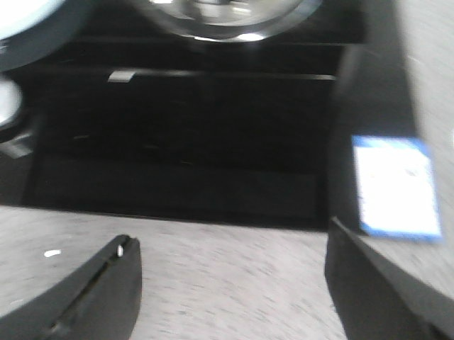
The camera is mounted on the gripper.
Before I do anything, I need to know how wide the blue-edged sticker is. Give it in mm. 55 millimeters.
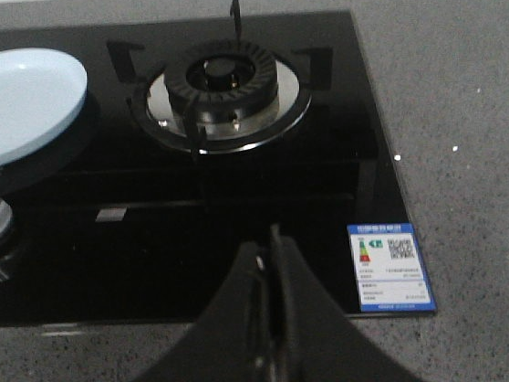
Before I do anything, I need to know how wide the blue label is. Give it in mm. 46 millimeters.
